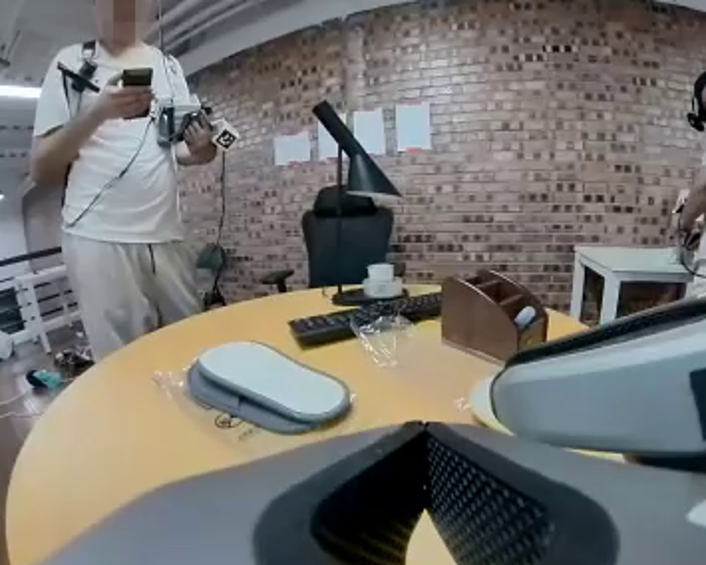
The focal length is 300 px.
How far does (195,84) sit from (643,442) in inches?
127.49

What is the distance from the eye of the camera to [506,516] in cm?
5.6

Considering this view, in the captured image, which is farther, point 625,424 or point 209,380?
point 209,380

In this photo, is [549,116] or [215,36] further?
[215,36]

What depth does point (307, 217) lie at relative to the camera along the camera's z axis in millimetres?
1695

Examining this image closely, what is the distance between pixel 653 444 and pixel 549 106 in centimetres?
191.9

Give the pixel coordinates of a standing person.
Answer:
(114, 193)

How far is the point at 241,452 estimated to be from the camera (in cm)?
29.8

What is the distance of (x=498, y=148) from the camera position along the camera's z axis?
149.3 cm

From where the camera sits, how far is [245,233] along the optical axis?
239.0 cm

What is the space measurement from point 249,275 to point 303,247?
1.943ft

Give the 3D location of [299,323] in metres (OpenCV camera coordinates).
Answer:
(-0.109, 0.082, 0.612)

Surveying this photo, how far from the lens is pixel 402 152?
1.74 meters

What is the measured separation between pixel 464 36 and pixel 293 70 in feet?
3.90

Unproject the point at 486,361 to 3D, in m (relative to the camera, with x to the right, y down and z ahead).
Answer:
(0.196, 0.120, 0.411)

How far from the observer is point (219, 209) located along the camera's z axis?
2.46 m

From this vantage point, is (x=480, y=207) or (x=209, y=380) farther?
(x=480, y=207)

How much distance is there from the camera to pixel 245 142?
2.21m
